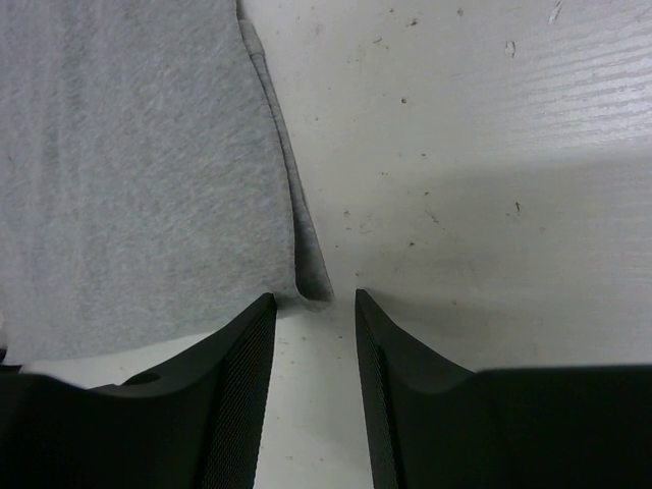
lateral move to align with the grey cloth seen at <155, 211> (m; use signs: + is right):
-0.088
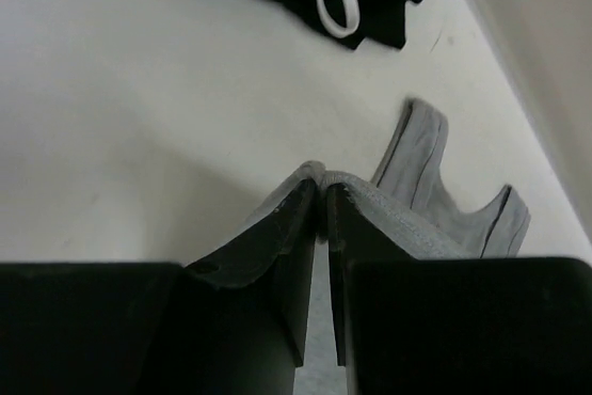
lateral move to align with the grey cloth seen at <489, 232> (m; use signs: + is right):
0.158
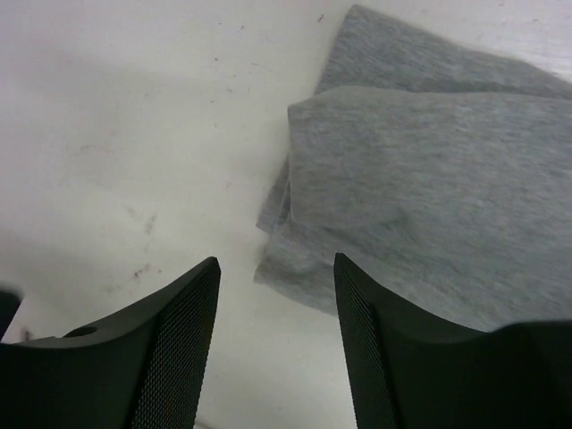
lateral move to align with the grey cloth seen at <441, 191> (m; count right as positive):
0.090
